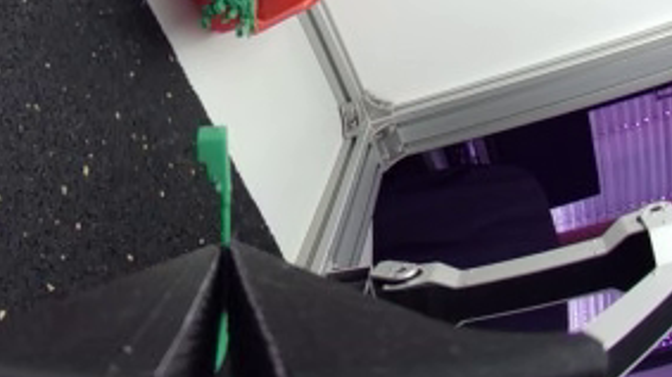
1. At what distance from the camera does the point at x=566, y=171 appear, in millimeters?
About 2047 mm.
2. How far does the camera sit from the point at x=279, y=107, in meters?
About 0.667 m.
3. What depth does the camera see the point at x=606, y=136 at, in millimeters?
About 2604 mm.
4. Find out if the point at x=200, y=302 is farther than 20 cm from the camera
Nope.
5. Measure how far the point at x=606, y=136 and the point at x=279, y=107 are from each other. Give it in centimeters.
About 246.7 cm.
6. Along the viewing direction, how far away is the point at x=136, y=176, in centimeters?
About 39.4 cm.
